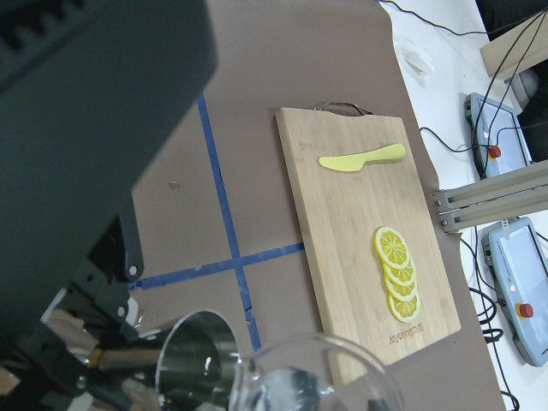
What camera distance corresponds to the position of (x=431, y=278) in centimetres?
55.8

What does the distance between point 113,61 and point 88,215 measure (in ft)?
0.086

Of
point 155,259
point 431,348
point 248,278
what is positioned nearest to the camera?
point 155,259

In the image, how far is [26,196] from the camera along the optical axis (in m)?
0.057

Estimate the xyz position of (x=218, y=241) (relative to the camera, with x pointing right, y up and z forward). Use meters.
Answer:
(-0.058, -0.038, 0.411)

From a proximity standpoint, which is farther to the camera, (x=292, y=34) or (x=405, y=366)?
(x=292, y=34)

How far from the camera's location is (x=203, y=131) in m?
0.436

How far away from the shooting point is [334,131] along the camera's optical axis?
52.7cm

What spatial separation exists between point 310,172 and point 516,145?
828 millimetres

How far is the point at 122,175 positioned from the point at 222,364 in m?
0.135

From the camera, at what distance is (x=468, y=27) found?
1.150m

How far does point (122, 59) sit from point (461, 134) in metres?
1.023

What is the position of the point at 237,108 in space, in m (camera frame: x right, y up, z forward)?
(-0.045, 0.114, 0.471)

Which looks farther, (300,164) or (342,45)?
(342,45)

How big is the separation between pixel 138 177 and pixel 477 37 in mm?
1352

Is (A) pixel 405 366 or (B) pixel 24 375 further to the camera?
(A) pixel 405 366

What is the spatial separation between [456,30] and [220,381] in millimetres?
1206

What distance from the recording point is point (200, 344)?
178 millimetres

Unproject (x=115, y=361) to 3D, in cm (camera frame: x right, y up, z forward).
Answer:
(-7.1, -7.0, 17.6)

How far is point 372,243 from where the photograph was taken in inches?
20.11

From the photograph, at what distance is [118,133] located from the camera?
6.9cm

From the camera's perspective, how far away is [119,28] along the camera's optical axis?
67mm

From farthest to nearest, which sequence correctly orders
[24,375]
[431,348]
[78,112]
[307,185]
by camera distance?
1. [431,348]
2. [307,185]
3. [24,375]
4. [78,112]
